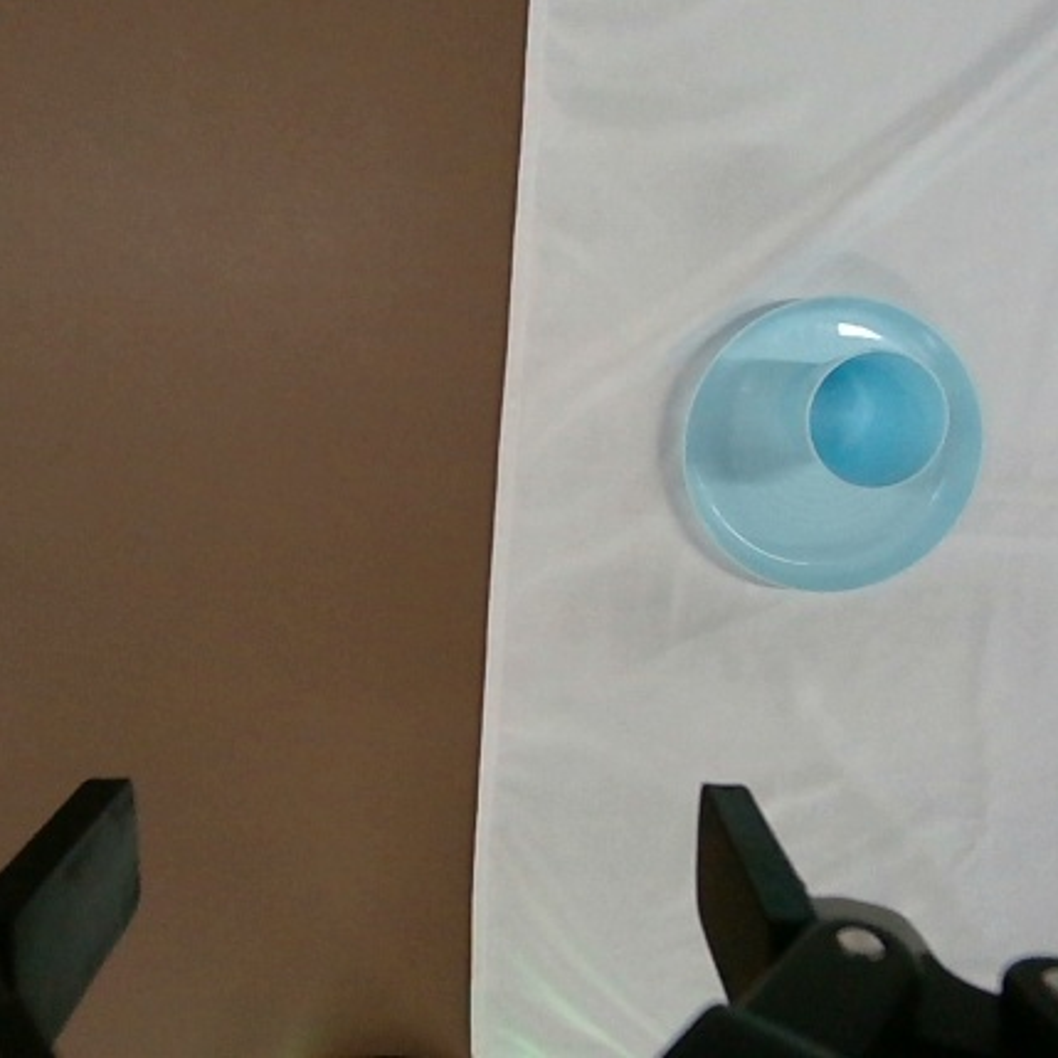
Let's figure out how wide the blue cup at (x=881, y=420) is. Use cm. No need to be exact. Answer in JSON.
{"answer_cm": 8}
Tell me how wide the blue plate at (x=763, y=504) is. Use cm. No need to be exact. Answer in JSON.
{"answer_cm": 19}
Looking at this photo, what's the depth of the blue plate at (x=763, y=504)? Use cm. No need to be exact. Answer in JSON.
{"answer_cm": 61}
